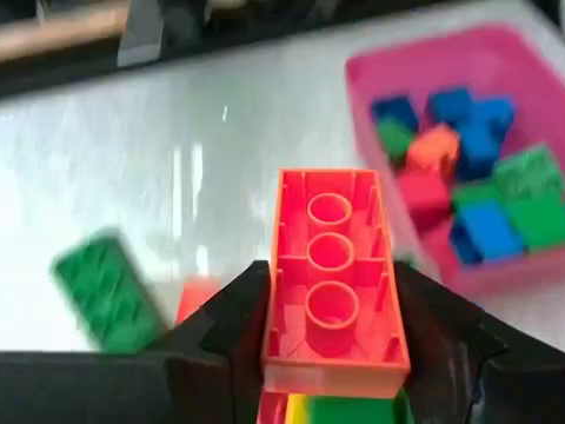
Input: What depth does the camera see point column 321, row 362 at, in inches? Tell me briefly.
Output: In camera coordinates, point column 321, row 362 has a depth of 3.3 in.
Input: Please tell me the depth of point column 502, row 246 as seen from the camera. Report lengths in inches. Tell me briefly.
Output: The estimated depth of point column 502, row 246 from the camera is 7.4 in.
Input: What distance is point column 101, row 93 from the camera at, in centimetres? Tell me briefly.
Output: In this image, the depth of point column 101, row 93 is roughly 42.3 cm.
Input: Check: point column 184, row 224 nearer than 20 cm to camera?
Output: No.
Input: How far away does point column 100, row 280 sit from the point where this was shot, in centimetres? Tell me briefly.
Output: In this image, the depth of point column 100, row 280 is roughly 18.1 cm.
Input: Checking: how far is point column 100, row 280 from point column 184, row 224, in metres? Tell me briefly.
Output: The distance from point column 100, row 280 to point column 184, row 224 is 0.129 m.
